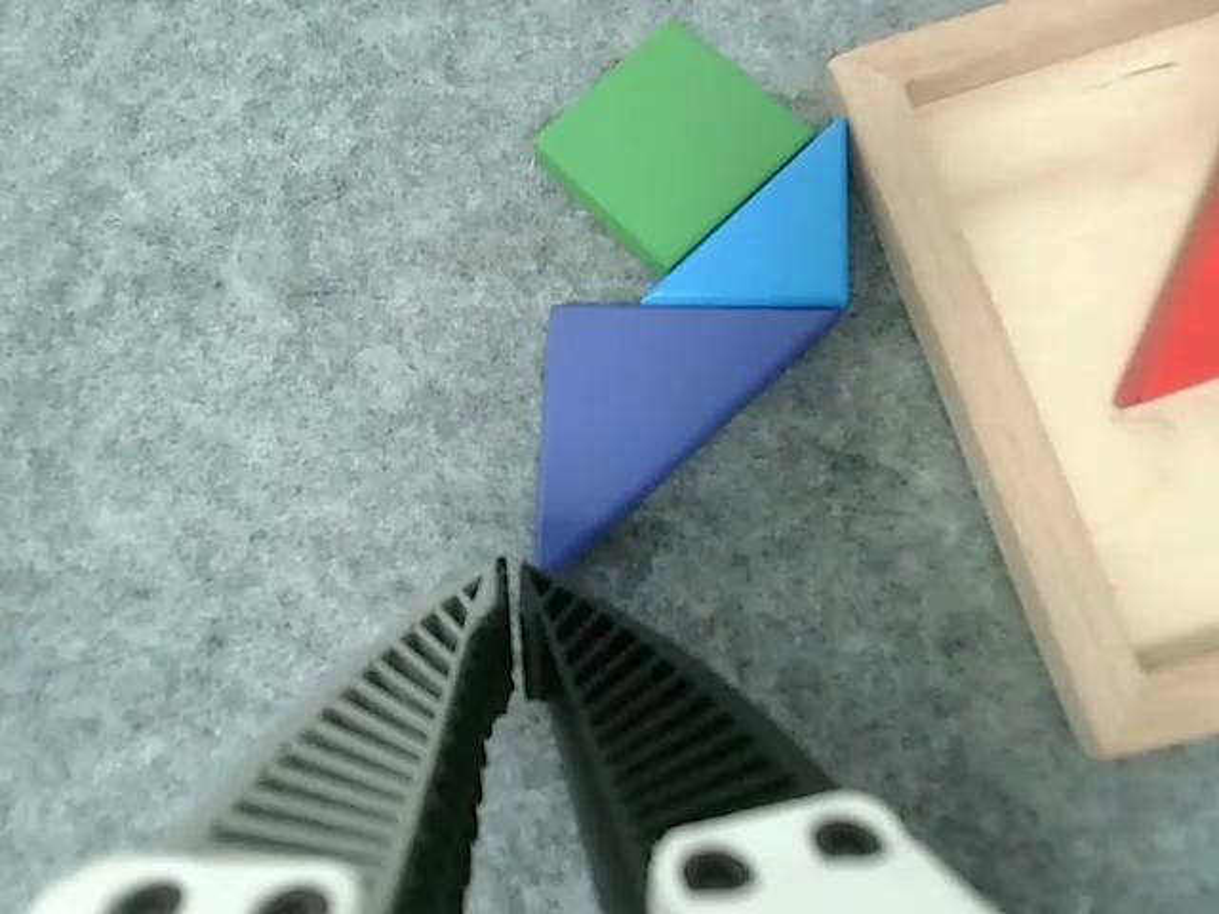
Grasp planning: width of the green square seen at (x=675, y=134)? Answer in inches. 1.4 inches.
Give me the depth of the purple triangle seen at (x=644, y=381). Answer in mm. 140 millimetres.
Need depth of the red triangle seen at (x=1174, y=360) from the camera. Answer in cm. 13.1 centimetres.
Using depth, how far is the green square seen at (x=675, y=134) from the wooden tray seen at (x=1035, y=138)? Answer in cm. 6.1 centimetres.
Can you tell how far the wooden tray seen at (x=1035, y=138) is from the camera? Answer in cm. 14.8 centimetres.
